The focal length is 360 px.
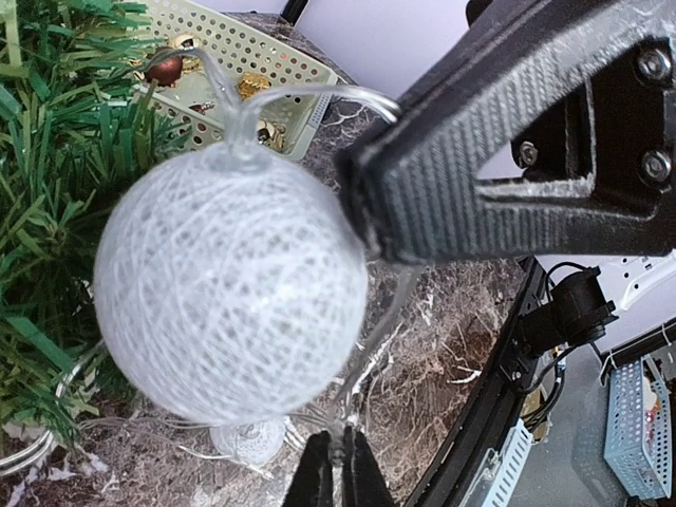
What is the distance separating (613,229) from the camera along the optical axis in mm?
56

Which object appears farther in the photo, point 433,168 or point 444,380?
point 444,380

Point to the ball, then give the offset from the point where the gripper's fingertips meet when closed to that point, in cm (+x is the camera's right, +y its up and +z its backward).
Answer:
(230, 285), offset (-1.5, 5.0, 4.6)

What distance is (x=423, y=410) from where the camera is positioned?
1.068 feet

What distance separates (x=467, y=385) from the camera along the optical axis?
37.0 cm

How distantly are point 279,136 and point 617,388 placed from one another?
749 millimetres

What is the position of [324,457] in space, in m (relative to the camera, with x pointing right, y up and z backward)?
(-0.001, -0.047, -0.075)

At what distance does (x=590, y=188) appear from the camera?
6.4 cm

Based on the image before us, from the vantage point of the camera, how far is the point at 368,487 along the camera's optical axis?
0.206ft

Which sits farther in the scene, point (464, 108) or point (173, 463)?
point (173, 463)

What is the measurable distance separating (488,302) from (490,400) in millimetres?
144

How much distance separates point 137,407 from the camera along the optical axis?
0.697 ft

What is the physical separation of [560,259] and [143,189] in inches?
28.20

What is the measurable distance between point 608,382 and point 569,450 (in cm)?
26.8

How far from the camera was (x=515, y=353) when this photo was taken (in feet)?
1.394

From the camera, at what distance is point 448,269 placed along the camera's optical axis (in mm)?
458

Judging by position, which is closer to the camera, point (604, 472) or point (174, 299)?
point (174, 299)

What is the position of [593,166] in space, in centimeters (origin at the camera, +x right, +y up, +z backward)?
(5.9, 2.0, -6.5)
